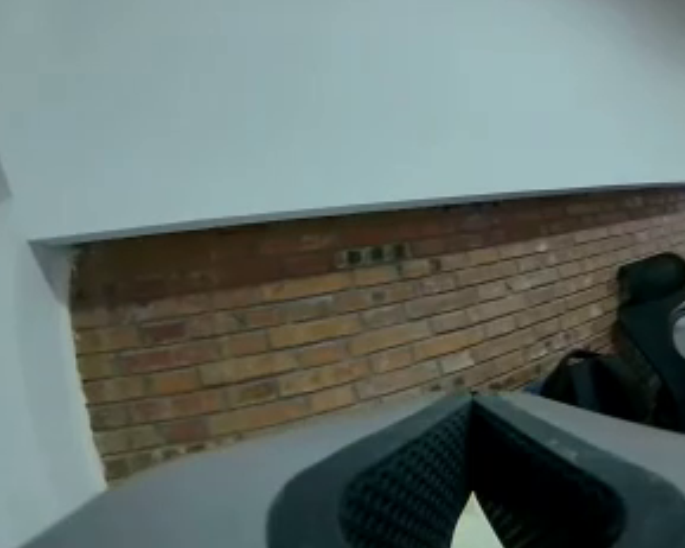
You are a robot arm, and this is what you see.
<question>Compute the norm of the vector from point <648, 359> to point <292, 65>. (Unit: cm)</question>
<answer>About 147.8 cm</answer>
<question>Where along the depth axis is point <513, 231>, counting from the camera in cm?</question>
<answer>About 109.2 cm</answer>
<question>Estimate how far from the lens point <669, 383> is. (Unit: cm)</question>
<answer>About 90.0 cm</answer>
<question>Point <648, 359> — depth in cm?</question>
<answer>About 95.2 cm</answer>
<question>What is the distance between point <513, 231> and point <328, 58>, measured point to point in cm?</question>
<answer>About 79.3 cm</answer>
<question>Point <382, 314> to point <669, 383>, how far in cm?</question>
<answer>About 104.2 cm</answer>
<question>Point <382, 314> is how far from the camera in cm?</question>
<answer>About 98.2 cm</answer>
<question>From this vantage point, how far off is point <318, 321> in cm?</question>
<answer>About 95.3 cm</answer>
